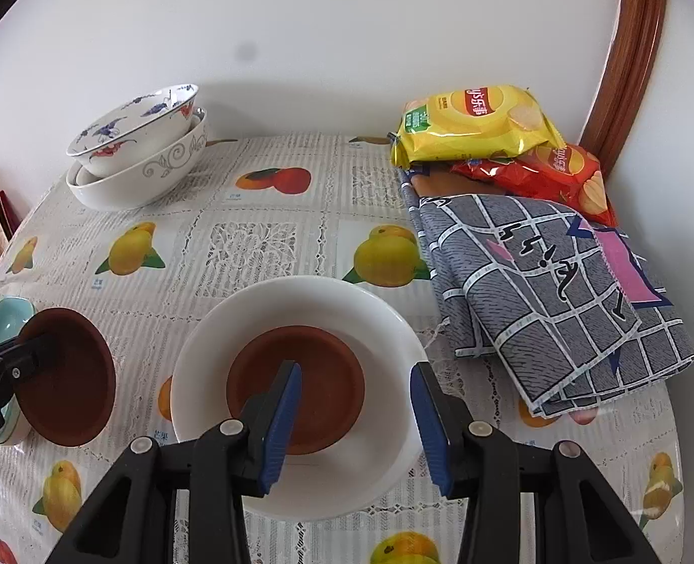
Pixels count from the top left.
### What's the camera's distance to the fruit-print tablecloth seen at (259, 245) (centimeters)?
26.1

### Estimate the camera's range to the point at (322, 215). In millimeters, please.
285

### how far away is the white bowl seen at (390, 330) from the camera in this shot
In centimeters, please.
15.5

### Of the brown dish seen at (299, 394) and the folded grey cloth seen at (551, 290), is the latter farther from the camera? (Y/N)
Y

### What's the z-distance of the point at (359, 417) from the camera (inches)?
5.8

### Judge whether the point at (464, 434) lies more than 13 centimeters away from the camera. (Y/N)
N

